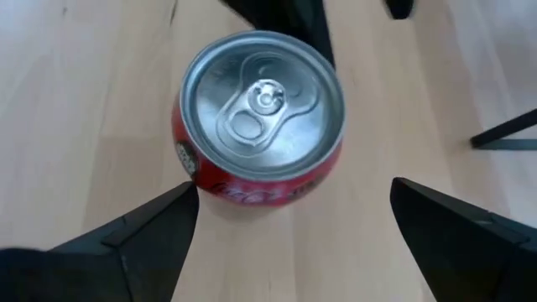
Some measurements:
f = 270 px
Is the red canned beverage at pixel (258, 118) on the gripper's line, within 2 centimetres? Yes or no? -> No
